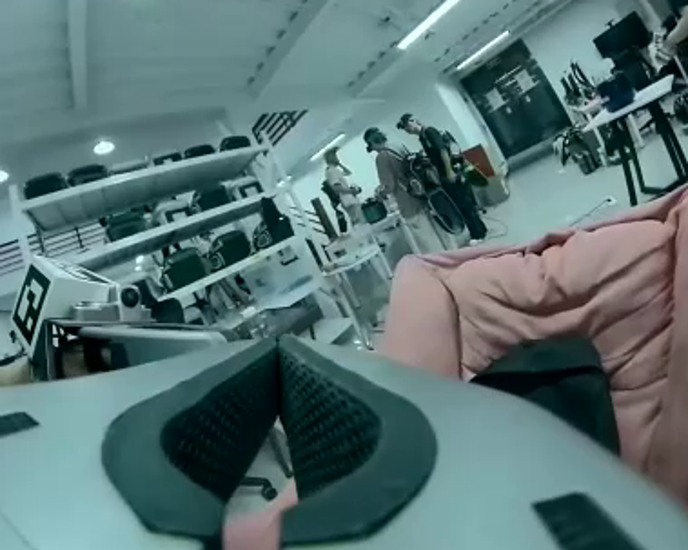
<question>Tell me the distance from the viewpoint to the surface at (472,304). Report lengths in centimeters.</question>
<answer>around 51.2 cm</answer>
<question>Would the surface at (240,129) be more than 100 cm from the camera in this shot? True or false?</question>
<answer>true</answer>
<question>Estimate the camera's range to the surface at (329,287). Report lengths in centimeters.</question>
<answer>around 259.8 cm</answer>
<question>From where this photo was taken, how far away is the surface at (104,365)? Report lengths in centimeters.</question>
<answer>around 14.0 cm</answer>
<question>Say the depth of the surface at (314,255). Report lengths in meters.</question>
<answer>around 2.583 m</answer>
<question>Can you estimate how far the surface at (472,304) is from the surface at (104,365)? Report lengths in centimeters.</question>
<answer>around 53.5 cm</answer>
